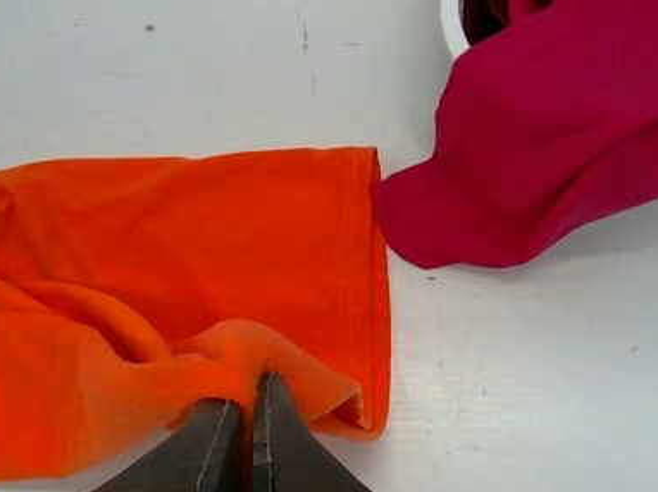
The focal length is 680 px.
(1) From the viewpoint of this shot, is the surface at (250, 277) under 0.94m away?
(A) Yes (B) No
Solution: (A) Yes
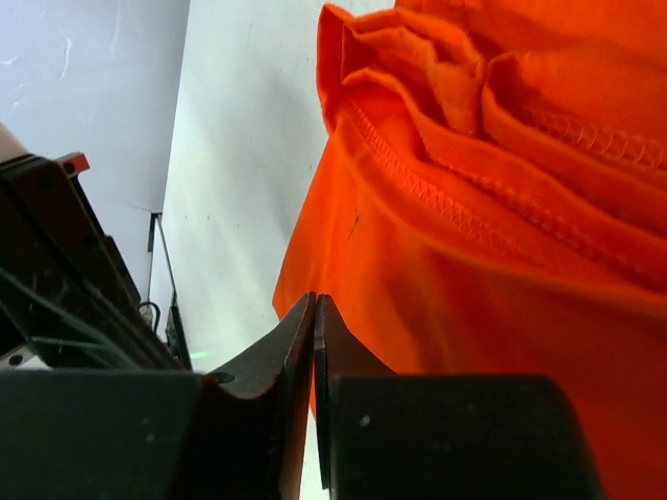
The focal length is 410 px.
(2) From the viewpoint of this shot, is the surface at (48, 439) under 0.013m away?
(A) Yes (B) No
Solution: (B) No
